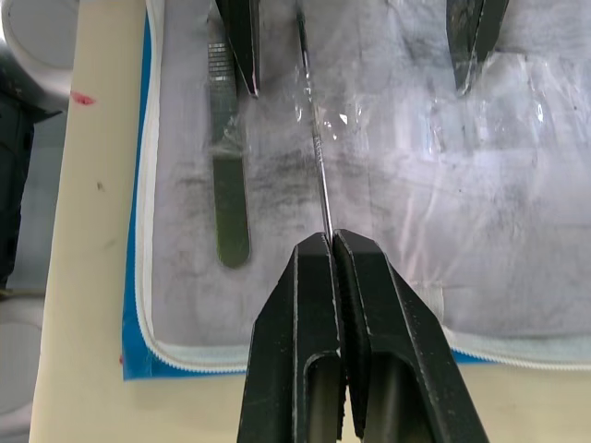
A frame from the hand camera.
whats closer to the camera the surface at x=390, y=323 or the surface at x=155, y=261
surface at x=390, y=323
Please tell me the depth of the surface at x=556, y=337 as seen from the camera. Measure in cm.
10.9
How far does the flat-handled instrument near x=227, y=185 lie from the point of view of this shot? Measure in cm.
12.1
How far does the thin silver rod-like instrument near x=315, y=129 lie from the point of view of this shot? Measure in cm.
12.5
Find the distance between the surface at x=453, y=27 and the camera. Measure in cm.
12.9
Checking: how far is the surface at x=391, y=204 from my camera right now? Measure in cm.
11.9
